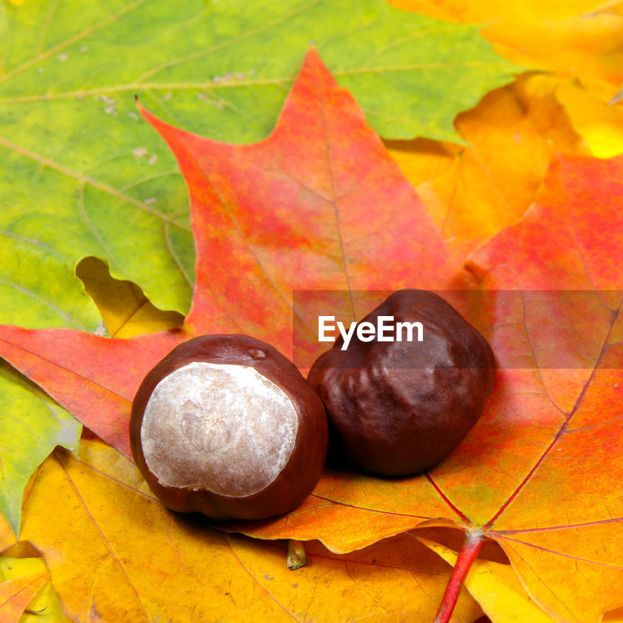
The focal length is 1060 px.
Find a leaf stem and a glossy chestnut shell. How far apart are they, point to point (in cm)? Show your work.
Leaf stem: pixel (448, 605), depth ~ 15.8 cm
Glossy chestnut shell: pixel (227, 424), depth ~ 15.8 cm
Gap across the image ~ 4.3 cm
Depth gap = 15.8 - 15.8 = 0.0 cm
Distance = sqrt(gap across the image**2 + depth gap**2) = sqrt(4.3**2 + 0.0**2) = 4.3 cm
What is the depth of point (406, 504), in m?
0.171
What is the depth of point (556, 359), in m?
0.183
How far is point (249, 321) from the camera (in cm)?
18.5
